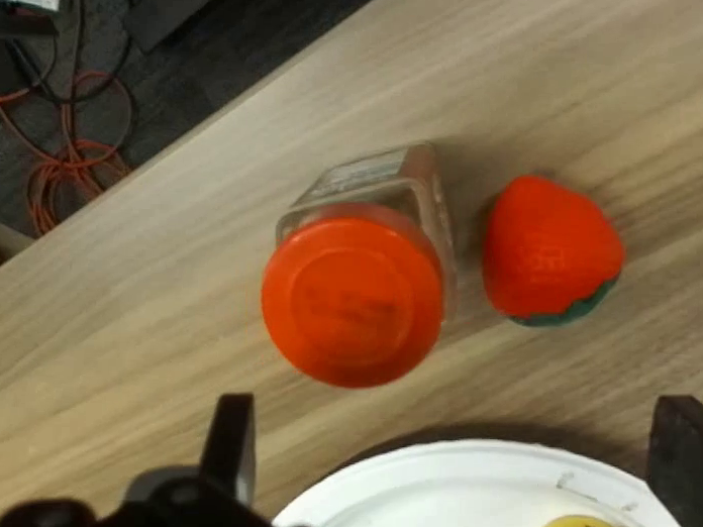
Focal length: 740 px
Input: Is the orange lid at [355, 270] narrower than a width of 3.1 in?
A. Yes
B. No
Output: A
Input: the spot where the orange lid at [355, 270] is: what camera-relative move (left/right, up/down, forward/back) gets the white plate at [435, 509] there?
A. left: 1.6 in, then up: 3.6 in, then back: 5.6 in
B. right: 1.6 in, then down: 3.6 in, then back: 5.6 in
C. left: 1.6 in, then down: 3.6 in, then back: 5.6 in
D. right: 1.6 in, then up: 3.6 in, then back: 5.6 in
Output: A
